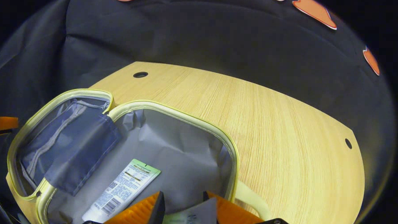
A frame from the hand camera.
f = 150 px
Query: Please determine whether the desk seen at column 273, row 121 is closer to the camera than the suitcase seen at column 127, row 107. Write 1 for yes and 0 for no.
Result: 0
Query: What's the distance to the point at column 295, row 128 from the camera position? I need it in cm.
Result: 31.9 cm
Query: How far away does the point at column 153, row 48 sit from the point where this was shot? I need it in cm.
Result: 47.3 cm
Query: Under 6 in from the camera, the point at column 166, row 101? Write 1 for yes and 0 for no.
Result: 0
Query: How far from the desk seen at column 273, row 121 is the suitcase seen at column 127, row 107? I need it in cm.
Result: 32.8 cm
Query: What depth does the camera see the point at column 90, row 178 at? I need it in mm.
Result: 145 mm
